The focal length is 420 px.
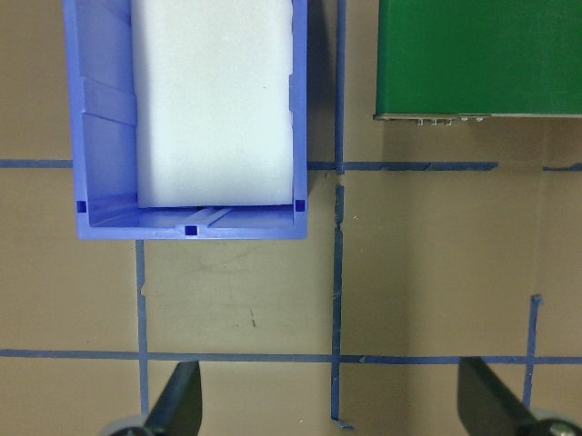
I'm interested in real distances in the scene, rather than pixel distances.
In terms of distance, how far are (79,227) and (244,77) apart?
0.709ft

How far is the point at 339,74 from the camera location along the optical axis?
448mm

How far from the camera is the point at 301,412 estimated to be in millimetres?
495

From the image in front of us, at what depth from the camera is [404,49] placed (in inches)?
15.44

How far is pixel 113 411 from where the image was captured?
0.50 m

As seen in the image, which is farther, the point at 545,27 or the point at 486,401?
the point at 545,27

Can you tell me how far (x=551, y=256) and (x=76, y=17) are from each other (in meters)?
0.52

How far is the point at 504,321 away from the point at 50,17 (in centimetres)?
60.0

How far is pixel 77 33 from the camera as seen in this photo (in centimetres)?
34.9

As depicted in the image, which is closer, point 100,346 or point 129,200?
point 129,200

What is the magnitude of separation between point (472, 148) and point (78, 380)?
0.52 m

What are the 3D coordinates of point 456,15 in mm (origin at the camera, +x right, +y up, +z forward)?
(149, 188, 389)

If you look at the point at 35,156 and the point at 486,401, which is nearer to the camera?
the point at 486,401

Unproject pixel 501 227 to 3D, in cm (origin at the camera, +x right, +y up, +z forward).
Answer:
(22.6, -1.0, 46.1)

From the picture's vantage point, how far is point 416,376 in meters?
0.48

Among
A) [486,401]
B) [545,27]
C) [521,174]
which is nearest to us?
[486,401]

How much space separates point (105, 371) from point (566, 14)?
0.61 meters

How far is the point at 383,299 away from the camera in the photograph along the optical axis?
475 mm

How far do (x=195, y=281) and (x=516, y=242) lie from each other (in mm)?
359

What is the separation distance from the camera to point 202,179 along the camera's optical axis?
445mm

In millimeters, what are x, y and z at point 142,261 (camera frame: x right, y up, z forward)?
(-174, -49, 480)

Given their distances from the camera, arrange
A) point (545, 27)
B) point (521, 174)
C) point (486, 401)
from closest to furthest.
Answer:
point (486, 401) → point (545, 27) → point (521, 174)

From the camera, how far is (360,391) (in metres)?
0.49
